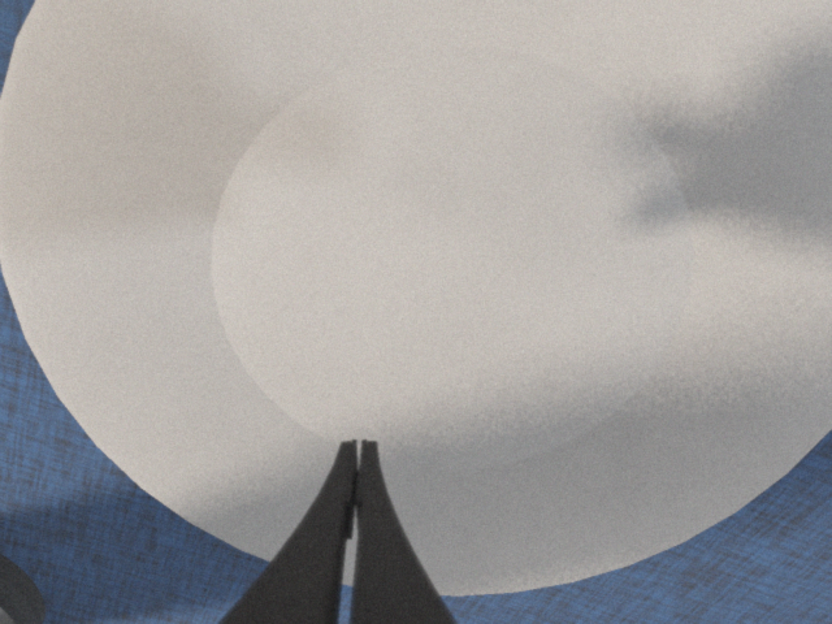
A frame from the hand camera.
* **alignment offset from the tool axis to the plate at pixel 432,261:** Right 1.7 cm; up 1.1 cm.
* **alignment offset from the tool axis to the spot at pixel 421,512:** Right 1.4 cm; down 8.9 cm.
* **lateral correction for the spot at pixel 651,427:** Right.
* **distance, fingertips to the spot at pixel 238,300:** 8.5 cm.
* **remaining stroke from fingertips to the plate:** 7.1 cm.
* **the spot at pixel 651,427 distance along gripper axis:** 6.7 cm.
